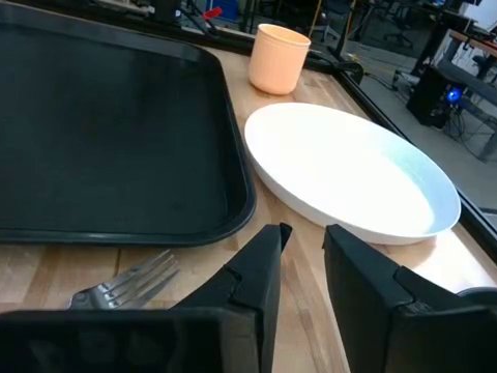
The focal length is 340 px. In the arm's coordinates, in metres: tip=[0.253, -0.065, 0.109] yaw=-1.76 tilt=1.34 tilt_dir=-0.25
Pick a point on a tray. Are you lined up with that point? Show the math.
Tray: at (83, 135)
Where the gripper would land if it went straight down: below the image
Gap right in the image ≈ -0.184 m
Gap up in the image ≈ 0.227 m
Image right, in the arm's axes = (cos(yaw), sin(yaw)) = (cos(-1.76), sin(-1.76)) = (-0.188, -0.982)
Image up, in the arm's axes = (-sin(yaw), cos(yaw)) = (0.982, -0.188)
Move = gap right · image right + gap up · image up = -0.184 · (-0.188, -0.982) + 0.227 · (0.982, -0.188) = (0.258, 0.138) m
Goal = tip + move = (0.253, -0.065) + (0.258, 0.138) = (0.511, 0.073) m
Length of the move = √(0.258² + 0.138²) = 0.293 m
Lined up (within 0.02 m)? 0.293 ≥ 0.02, so no
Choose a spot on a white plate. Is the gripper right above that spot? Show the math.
White plate: at (351, 177)
Where the gripper would land if it went straight down: below the image
Gap right in the image ≈ 0.114 m
Gap up in the image ≈ 0.275 m
Image right, in the arm's axes = (cos(yaw), sin(yaw)) = (cos(-1.76), sin(-1.76)) = (-0.188, -0.982)
Image up, in the arm's axes = (-sin(yaw), cos(yaw)) = (0.982, -0.188)
Move = gap right · image right + gap up · image up = 0.114 · (-0.188, -0.982) + 0.275 · (0.982, -0.188) = (0.249, -0.164) m
Goal = tip + move = (0.253, -0.065) + (0.249, -0.164) = (0.502, -0.229) m
Length of the move = √(0.249² + (-0.164)²) = 0.298 m
Lined up (within 0.02 m)? 0.298 ≥ 0.02, so no
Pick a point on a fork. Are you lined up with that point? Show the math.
Fork: at (130, 282)
Where the gripper would land if it went straight down: below the image
Gap right in the image ≈ -0.080 m
Gap up in the image ≈ 0.066 m
Image right, in the arm's axes = (cos(yaw), sin(yaw)) = (cos(-1.76), sin(-1.76)) = (-0.188, -0.982)
Image up, in the arm's axes = (-sin(yaw), cos(yaw)) = (0.982, -0.188)
Move = gap right · image right + gap up · image up = -0.080 · (-0.188, -0.982) + 0.066 · (0.982, -0.188) = (0.080, 0.066) m
Goal = tip + move = (0.253, -0.065) + (0.080, 0.066) = (0.333, 0.001) m
Length of the move = √(0.080² + 0.066²) = 0.104 m
Lined up (within 0.02 m)? 0.104 ≥ 0.02, so no
